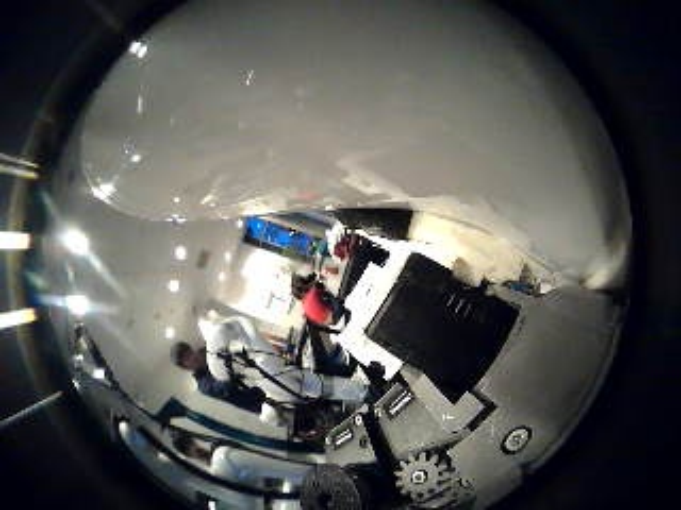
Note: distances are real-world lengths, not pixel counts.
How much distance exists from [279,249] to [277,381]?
6.436 m

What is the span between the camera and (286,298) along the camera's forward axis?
581.2 centimetres

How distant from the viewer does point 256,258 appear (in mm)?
5991

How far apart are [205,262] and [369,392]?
17.886 ft

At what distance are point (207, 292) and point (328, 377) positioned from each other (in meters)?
5.684

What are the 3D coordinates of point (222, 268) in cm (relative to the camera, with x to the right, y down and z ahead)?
(-412.7, 61.2, 486.8)

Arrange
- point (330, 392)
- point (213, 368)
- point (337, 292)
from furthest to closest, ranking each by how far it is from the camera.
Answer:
1. point (337, 292)
2. point (330, 392)
3. point (213, 368)

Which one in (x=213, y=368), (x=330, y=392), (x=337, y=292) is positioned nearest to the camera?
(x=213, y=368)

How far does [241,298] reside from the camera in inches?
211.75

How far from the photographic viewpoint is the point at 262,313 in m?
5.434

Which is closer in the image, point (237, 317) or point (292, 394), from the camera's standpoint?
point (292, 394)

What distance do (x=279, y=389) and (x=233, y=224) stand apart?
604.4 cm

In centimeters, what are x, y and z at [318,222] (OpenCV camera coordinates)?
(-82.7, -113.9, 611.4)

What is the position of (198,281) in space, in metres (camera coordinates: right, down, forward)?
(-4.213, 0.904, 3.788)

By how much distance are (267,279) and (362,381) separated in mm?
6117

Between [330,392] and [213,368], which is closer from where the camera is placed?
[213,368]

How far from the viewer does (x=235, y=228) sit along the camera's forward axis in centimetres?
517.2

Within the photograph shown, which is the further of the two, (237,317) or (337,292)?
(337,292)

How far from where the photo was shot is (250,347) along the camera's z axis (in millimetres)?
429

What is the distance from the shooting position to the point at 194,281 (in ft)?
11.826

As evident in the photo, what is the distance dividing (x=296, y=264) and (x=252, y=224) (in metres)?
2.548

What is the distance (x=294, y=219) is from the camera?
6044mm

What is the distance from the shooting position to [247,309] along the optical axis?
5333mm
